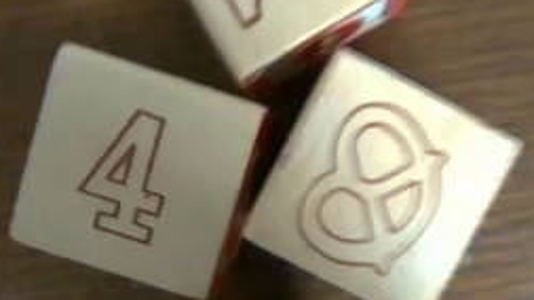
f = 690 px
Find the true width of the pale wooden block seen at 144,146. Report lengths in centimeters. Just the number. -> 3.1
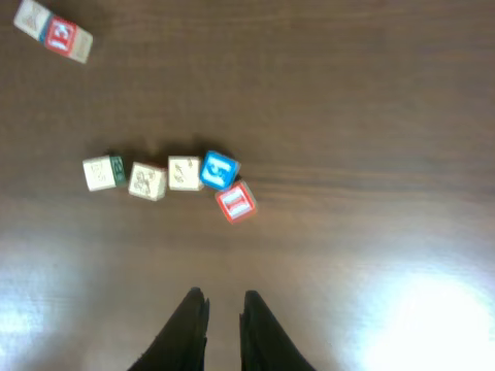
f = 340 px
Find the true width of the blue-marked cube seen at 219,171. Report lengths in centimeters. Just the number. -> 3.3
